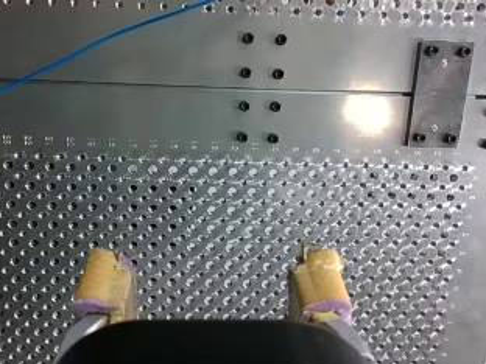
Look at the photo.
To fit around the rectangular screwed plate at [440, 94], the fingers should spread 5.0 cm.
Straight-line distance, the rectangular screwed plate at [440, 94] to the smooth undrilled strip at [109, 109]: 30.9 cm.
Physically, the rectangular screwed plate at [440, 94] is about 9.6 cm in length.
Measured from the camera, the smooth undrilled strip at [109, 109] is 43.6 cm away.
